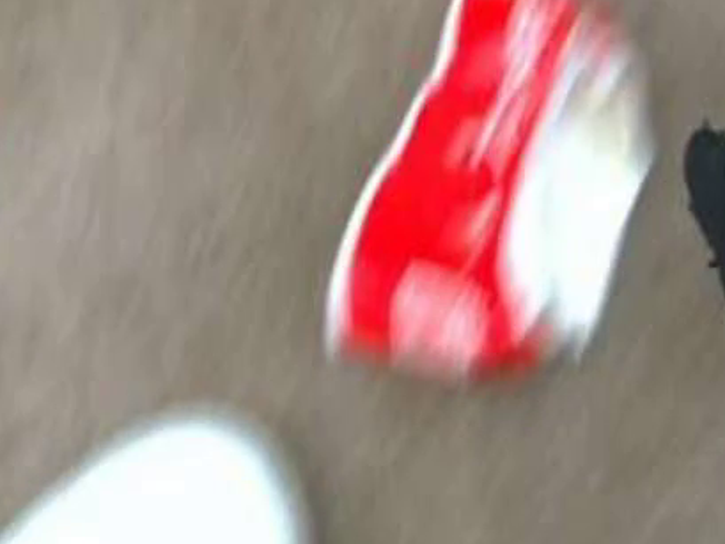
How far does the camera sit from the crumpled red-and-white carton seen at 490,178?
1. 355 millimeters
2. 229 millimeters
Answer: 1. 355 millimeters
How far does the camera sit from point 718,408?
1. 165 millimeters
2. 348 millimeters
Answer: 2. 348 millimeters
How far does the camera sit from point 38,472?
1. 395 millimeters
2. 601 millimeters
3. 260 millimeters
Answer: 1. 395 millimeters
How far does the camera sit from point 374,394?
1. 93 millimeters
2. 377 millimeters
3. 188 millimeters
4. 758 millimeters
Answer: 2. 377 millimeters
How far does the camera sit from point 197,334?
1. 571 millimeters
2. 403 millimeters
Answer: 2. 403 millimeters
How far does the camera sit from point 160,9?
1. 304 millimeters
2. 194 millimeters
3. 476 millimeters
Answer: 3. 476 millimeters
